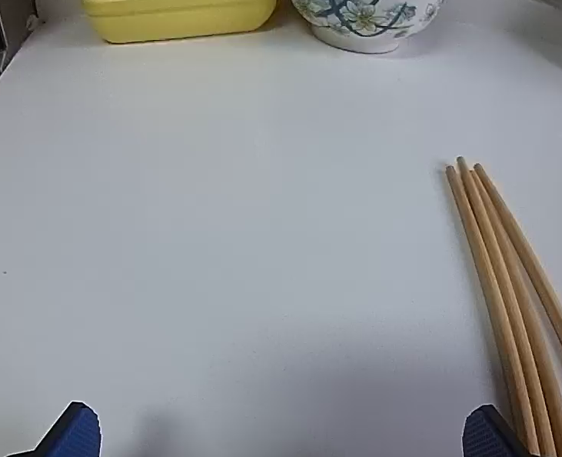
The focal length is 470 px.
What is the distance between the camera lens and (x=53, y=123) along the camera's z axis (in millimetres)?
247

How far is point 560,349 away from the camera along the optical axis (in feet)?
0.552

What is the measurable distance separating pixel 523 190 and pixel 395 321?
12.2 cm

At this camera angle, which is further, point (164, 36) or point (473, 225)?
point (164, 36)

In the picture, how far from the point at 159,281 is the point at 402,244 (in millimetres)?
103

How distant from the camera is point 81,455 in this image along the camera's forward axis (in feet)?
0.311

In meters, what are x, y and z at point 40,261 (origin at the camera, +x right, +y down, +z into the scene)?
(-0.103, 0.012, 0.182)

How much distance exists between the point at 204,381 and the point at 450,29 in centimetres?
36.1

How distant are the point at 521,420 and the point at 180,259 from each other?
146mm

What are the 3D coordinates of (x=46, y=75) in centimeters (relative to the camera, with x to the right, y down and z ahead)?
(-16.0, -10.9, 28.5)

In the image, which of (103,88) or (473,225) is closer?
(473,225)

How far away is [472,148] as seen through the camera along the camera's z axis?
253mm

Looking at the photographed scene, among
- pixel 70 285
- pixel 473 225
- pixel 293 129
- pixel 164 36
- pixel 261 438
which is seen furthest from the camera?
pixel 164 36

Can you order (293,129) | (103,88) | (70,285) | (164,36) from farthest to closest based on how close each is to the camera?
1. (164,36)
2. (103,88)
3. (293,129)
4. (70,285)

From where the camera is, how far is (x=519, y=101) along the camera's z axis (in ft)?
0.987

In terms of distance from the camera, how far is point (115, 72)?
0.286m

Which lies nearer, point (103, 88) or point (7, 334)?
point (7, 334)

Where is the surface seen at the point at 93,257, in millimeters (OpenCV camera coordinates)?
(-78, 11, 186)

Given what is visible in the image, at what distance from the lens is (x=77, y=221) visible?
0.650 ft

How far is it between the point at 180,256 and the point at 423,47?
26.4 cm

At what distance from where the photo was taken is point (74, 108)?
0.257 metres

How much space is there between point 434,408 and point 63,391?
0.131 metres

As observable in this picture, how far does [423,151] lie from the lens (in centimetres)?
24.6
